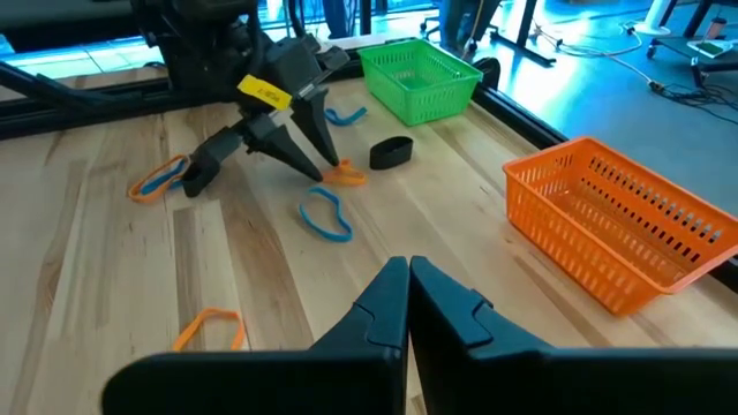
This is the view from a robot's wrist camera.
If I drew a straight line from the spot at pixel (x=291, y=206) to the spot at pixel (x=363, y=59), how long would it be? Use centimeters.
~26.8 centimeters
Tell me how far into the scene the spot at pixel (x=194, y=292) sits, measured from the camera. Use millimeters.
~294 millimeters
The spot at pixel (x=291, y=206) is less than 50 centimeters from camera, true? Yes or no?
yes
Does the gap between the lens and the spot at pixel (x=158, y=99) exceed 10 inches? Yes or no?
yes
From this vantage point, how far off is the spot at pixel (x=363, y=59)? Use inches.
~20.6 inches
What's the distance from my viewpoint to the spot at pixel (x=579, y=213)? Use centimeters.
~36.1 centimeters
